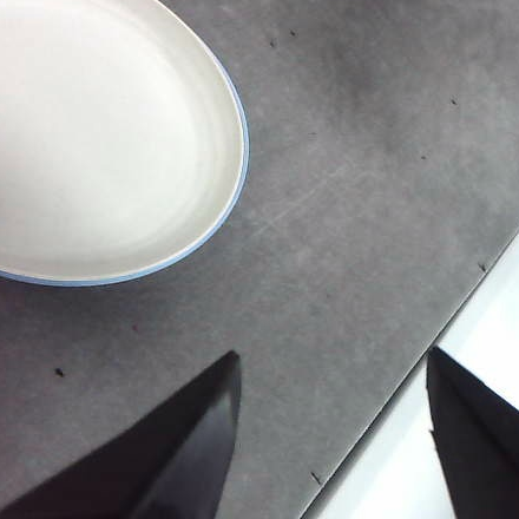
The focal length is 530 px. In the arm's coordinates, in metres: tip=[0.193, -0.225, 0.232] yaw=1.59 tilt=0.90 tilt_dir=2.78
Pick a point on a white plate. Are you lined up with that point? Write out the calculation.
White plate: at (78, 119)
Going straight down, the gripper lands at: (174, 445)
Error right in the picture ≈ -0.082 m
Error up in the picture ≈ 0.174 m
Picture right, in the arm's axes = (cos(yaw), sin(yaw)) = (cos(1.59), sin(1.59)) = (-0.019, 1.000)
Picture up, in the arm's axes = (-sin(yaw), cos(yaw)) = (-1.000, -0.019)
Move = error right · picture right + error up · picture up = -0.082 · (-0.019, 1.000) + 0.174 · (-1.000, -0.019) = (-0.172, -0.085) m
New position = tip + move = (0.193, -0.225) + (-0.172, -0.085) = (0.021, -0.310) m
Length of the move = √((-0.172)² + (-0.085)²) = 0.192 m
Lined up (within 0.02 m)? 0.192 ≥ 0.02, so no
